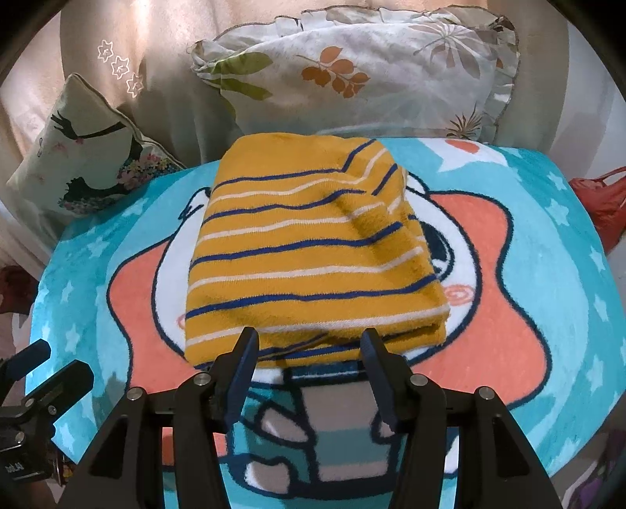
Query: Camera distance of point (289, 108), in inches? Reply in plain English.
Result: The camera sees point (289, 108) at a depth of 10.9 inches.
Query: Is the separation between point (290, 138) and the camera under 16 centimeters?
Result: No
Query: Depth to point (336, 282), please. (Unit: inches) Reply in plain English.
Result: From the viewpoint of this photo, point (336, 282) is 6.3 inches away.
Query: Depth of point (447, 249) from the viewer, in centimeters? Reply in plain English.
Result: Measured from the camera, point (447, 249) is 21.2 centimeters away.
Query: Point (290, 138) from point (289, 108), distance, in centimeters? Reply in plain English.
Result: Measured in 3D, the distance from point (290, 138) to point (289, 108) is 6.3 centimeters.
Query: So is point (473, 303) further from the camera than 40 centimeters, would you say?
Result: No
